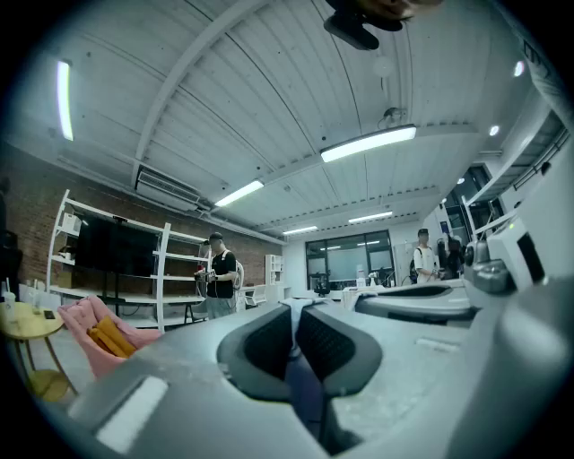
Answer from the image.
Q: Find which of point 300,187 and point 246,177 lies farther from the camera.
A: point 300,187
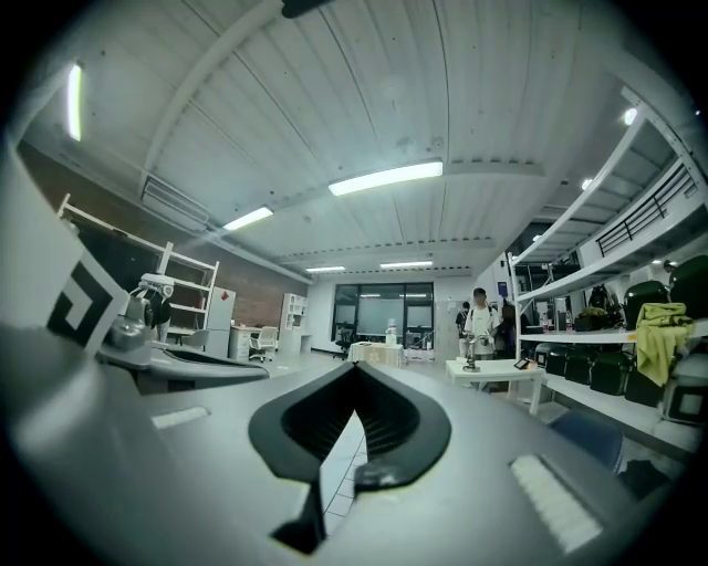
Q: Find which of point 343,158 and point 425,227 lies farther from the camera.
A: point 425,227
